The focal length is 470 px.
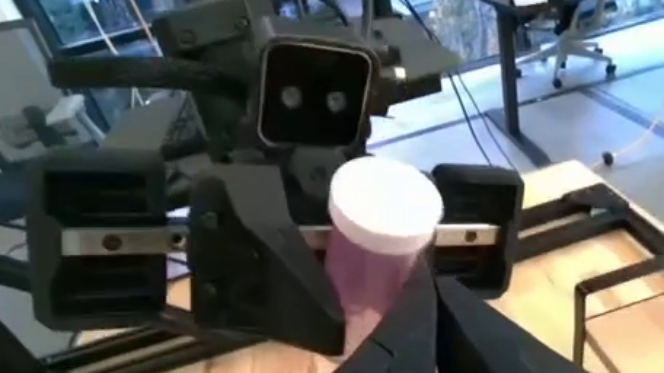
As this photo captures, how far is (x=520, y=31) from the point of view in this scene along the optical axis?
3.21 meters

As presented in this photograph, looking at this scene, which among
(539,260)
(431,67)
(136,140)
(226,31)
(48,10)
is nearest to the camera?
(226,31)

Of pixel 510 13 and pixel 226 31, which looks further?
pixel 510 13

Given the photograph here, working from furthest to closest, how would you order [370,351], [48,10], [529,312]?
[48,10] > [529,312] > [370,351]

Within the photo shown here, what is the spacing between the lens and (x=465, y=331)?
7.4cm

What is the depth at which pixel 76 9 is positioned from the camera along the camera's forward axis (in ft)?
10.48

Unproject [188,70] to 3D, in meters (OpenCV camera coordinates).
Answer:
(-0.057, -0.046, 0.201)

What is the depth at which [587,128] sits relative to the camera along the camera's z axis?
2.39 m

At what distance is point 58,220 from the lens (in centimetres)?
16.1

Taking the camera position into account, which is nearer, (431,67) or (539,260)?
(539,260)

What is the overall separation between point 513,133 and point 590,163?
0.52 meters

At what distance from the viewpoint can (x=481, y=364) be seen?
0.06 m

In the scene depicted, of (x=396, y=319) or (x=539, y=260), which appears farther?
(x=539, y=260)

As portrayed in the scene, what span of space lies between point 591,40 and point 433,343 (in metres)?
3.86

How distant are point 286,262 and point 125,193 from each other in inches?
2.48

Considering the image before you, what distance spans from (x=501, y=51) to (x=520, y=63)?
3.500ft

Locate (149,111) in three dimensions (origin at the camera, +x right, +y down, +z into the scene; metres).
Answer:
(-0.432, -0.178, 1.211)

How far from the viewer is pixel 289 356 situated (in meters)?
0.52

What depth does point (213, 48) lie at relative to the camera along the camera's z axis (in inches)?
9.61

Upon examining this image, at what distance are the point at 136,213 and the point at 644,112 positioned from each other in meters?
2.85

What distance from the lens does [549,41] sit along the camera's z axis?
307.3 centimetres

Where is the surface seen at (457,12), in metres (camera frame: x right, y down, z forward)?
(0.905, -1.241, 3.356)

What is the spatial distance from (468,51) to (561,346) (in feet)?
11.01
